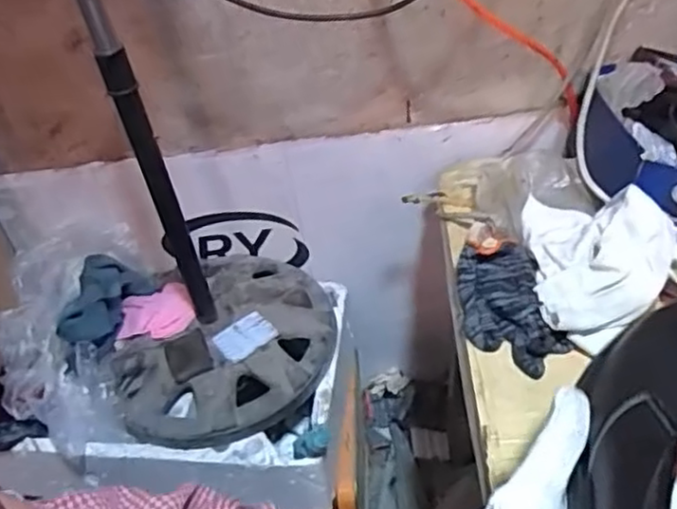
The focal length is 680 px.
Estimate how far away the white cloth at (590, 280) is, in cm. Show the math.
Opposite edges: (633, 185), (590, 355)
Real span ~ 16.5 cm
Apparent span = sqrt((633 - 590)**2 + (355 - 185)**2) = 175 px
Distance from the camera = focal length * real span / apparent span = 680 * 16.5 / 175 = 64.1 cm
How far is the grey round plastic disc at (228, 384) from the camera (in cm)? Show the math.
Opposite edges: (114, 354), (333, 354)
Real span ~ 26.9 cm
Apparent span = 333 - 114 = 219 px
Distance from the camera = focal length * real span / apparent span = 680 * 26.9 / 219 = 83.5 cm
